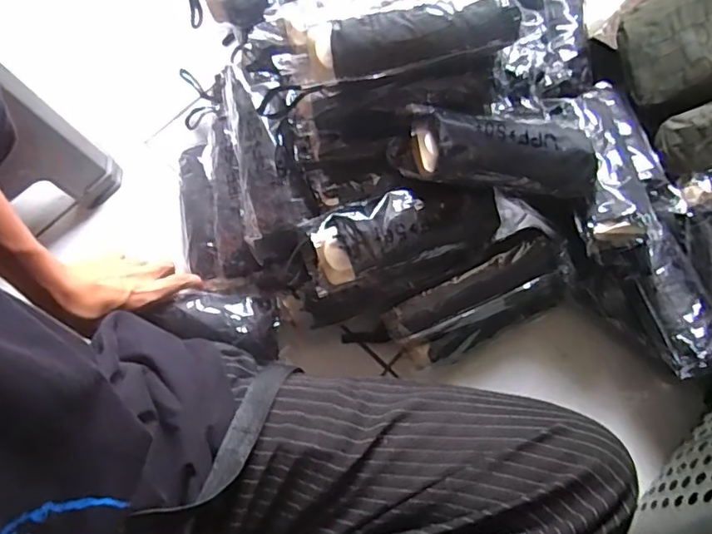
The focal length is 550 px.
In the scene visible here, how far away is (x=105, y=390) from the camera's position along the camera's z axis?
0.280 metres

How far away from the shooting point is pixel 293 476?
432 mm

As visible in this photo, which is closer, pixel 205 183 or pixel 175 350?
pixel 175 350

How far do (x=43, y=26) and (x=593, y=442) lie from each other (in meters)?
2.037

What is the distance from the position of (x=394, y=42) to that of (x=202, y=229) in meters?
0.290

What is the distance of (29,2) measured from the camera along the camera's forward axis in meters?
1.743

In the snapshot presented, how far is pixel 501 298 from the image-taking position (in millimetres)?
545

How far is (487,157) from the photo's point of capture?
18.59 inches

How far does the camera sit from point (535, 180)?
48.7 cm

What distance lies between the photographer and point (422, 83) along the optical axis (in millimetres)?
470

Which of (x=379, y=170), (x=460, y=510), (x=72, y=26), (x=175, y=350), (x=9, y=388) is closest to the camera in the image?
(x=9, y=388)

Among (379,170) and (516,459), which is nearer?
(516,459)

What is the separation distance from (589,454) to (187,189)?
0.474 m

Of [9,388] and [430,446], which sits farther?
[430,446]

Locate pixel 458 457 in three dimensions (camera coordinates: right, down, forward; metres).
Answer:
(0.079, 0.146, 0.424)

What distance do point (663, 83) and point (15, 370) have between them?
0.636 metres

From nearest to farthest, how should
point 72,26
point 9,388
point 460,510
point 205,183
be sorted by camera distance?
point 9,388
point 460,510
point 205,183
point 72,26

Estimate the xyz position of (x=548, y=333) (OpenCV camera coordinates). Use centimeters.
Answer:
(20.7, 7.1, 59.3)

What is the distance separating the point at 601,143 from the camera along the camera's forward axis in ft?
1.749

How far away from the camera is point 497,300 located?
0.544m

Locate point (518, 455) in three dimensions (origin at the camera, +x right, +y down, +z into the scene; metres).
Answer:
(0.124, 0.143, 0.420)

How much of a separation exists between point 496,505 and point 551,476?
0.047 metres

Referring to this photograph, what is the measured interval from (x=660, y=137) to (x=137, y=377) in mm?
559
